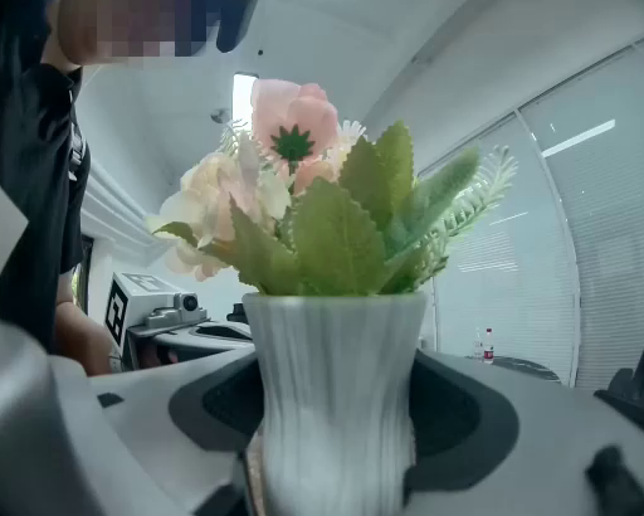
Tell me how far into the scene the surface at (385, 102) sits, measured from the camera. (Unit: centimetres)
~195.0 cm

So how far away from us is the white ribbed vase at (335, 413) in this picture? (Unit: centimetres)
~5.7 cm

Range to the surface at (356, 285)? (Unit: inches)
~2.5 in

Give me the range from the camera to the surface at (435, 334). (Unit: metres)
~1.480 m

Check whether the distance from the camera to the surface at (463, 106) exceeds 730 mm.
yes

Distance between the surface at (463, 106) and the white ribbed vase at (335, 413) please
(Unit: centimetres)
~209.2 cm

